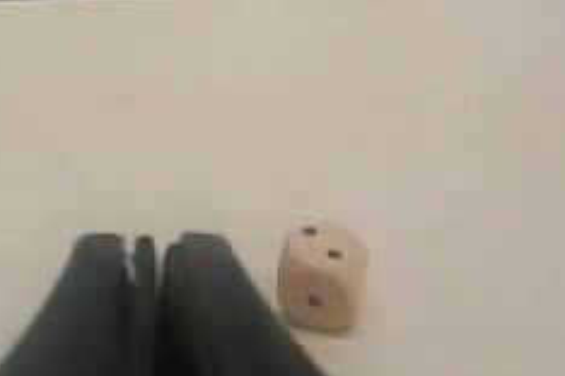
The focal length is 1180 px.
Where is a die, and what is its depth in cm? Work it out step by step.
Pixel: (322, 275)
Opposite edges: (312, 329), (330, 222)
Apparent size = √((330 − 312)² + (329 − 222)²) = 109 px
Actual size ≈ 3.9 cm
Distance = focal length × actual size ÷ apparent size = 1180 × 3.9 ÷ 109 = 42.2 cm
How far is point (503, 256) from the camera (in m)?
0.475
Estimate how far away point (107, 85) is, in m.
0.602
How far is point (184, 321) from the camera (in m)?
0.096
